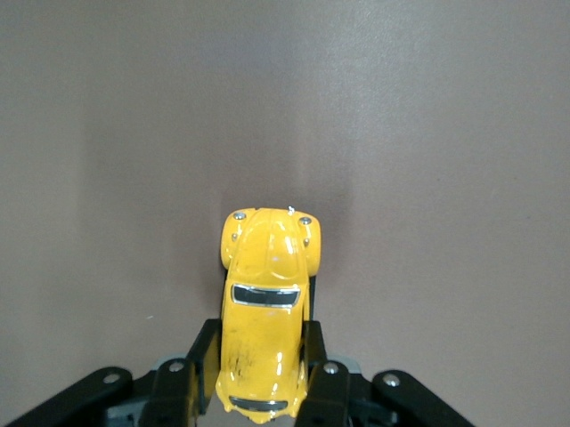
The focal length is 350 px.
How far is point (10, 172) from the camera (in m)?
0.175
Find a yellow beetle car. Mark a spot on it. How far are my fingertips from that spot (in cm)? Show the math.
Where the fingertips would meet: at (264, 340), depth ~ 16.4 cm
Yellow beetle car: at (270, 249), depth ~ 14.4 cm
Ahead = object depth - fingertip depth = 14.4 - 16.4 = -2.0 cm
Right of the fingertips ~ 0.4 cm
Down from the fingertips ~ -4.5 cm
Distance = sqrt(ahead**2 + right**2 + down**2) = sqrt((-2.0)**2 + 0.4**2 + (-4.5)**2) = 4.9 cm
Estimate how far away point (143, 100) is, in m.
0.175
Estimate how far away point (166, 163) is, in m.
0.177
